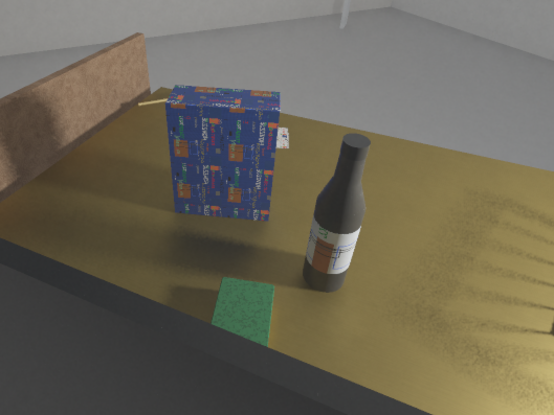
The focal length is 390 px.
Which of these two is further from the camera: the bottle at pixel (337, 218), the box at pixel (222, 150)?
box
Please give distance of the spot at pixel (243, 162) from the box at pixel (222, 150). [mm]
37
Let me know the depth of the spot at pixel (221, 95). [mm]
541
